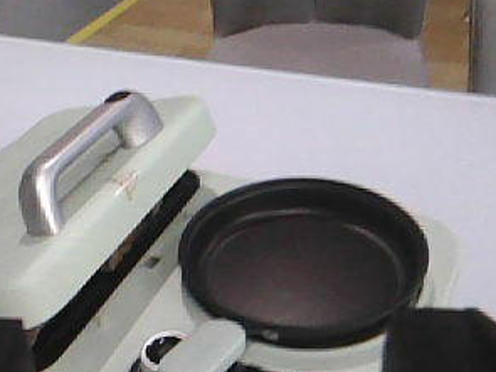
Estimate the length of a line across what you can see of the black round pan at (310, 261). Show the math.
Actual span ≈ 15.8 cm
Opposite edges: (180, 263), (426, 263)
Apparent span = 426 − 180 = 246 px
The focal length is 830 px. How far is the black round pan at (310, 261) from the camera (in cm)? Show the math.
Depth = focal length × actual span / apparent span = 830 × 15.8 / 246 = 53.3 cm
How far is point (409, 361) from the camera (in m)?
0.10
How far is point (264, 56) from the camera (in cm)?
170.0
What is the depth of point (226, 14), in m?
1.77
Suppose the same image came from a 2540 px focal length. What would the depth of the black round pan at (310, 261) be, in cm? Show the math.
Depth = focal length × actual span / apparent span = 2540 × 15.8 / 246 = 163.1 cm
